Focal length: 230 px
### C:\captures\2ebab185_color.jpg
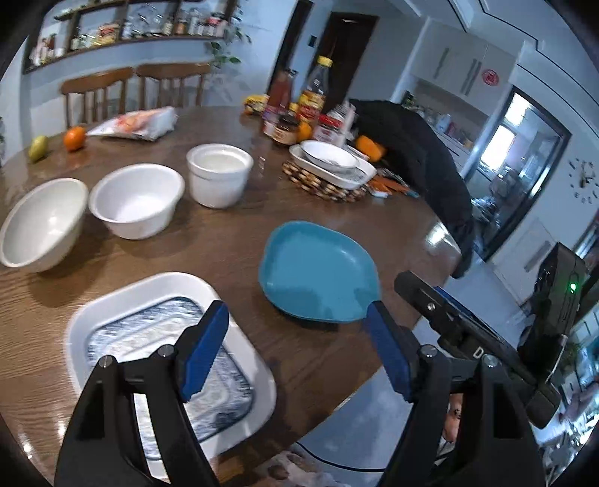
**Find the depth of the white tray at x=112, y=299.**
About 14.4 cm

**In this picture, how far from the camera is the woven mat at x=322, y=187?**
About 38.1 cm

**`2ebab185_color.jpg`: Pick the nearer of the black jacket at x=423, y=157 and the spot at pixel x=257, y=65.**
The black jacket at x=423, y=157

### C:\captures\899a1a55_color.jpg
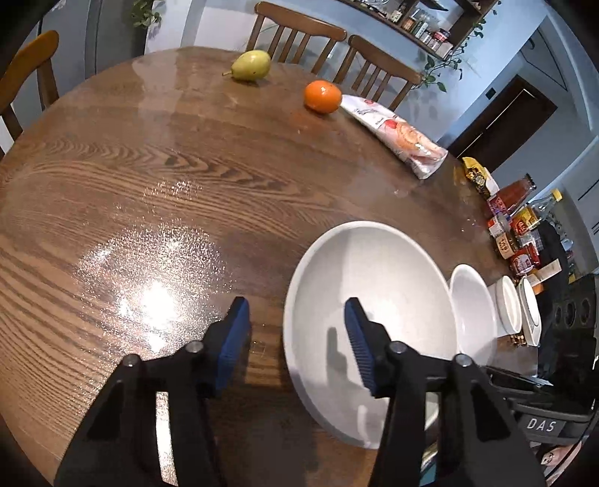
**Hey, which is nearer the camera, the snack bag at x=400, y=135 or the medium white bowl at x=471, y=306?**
The medium white bowl

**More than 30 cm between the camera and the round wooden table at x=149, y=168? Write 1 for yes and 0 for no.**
0

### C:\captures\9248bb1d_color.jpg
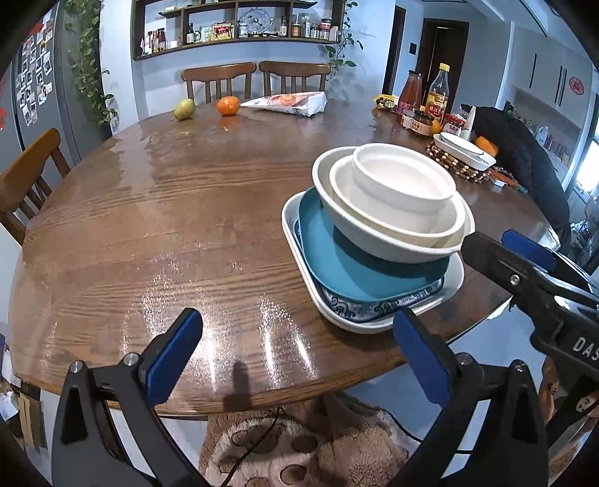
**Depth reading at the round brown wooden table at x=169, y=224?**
About 21.8 cm

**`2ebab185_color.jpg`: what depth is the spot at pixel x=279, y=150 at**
About 49.7 cm

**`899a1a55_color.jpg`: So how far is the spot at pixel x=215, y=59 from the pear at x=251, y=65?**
About 14.4 cm

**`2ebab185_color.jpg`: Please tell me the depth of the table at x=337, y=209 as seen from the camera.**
About 38.2 cm

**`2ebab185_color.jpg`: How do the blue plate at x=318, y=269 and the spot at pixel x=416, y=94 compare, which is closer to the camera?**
The blue plate at x=318, y=269

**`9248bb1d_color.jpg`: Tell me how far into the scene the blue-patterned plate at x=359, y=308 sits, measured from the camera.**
About 15.8 cm

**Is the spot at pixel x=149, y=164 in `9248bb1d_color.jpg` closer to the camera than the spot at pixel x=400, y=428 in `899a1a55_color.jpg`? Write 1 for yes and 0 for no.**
0

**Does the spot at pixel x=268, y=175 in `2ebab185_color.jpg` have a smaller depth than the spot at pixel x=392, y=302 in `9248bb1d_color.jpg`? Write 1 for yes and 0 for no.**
0

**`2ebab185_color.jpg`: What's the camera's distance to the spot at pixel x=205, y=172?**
About 24.3 cm

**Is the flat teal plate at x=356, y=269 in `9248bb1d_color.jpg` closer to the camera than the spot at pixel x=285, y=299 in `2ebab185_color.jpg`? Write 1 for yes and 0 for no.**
1

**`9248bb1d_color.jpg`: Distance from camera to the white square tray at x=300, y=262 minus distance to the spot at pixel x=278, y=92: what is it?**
About -107.7 cm

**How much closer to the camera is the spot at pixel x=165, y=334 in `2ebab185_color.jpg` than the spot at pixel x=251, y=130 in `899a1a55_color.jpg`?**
8.2 cm

